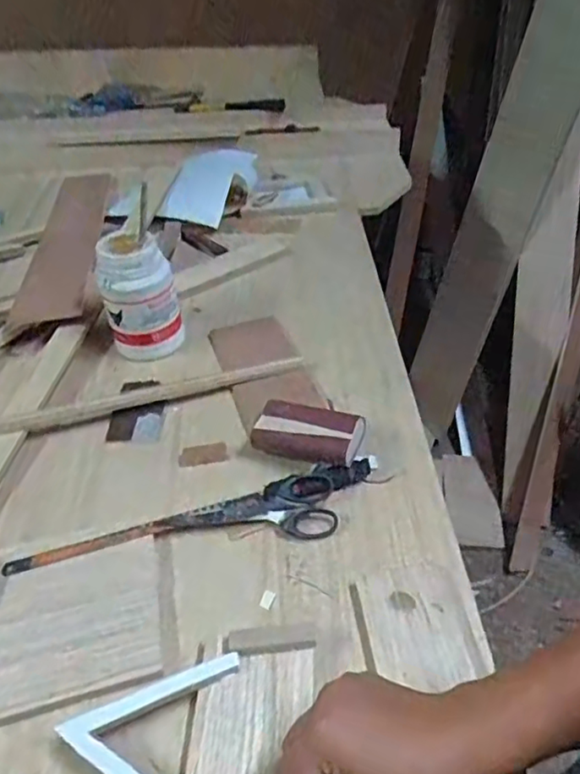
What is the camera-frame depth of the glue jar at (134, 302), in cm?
66.8
